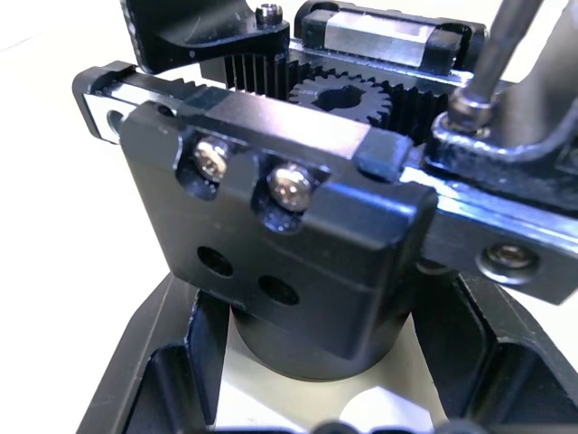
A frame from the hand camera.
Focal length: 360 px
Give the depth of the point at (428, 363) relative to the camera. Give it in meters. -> About 0.075 m.
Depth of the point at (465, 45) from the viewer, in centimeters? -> About 6.3 cm.
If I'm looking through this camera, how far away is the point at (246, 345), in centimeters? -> About 9.1 cm.
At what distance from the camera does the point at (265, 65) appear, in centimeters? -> About 7.2 cm.
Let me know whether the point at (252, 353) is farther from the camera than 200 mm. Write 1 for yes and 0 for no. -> 0
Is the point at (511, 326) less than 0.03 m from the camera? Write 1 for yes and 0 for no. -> 0
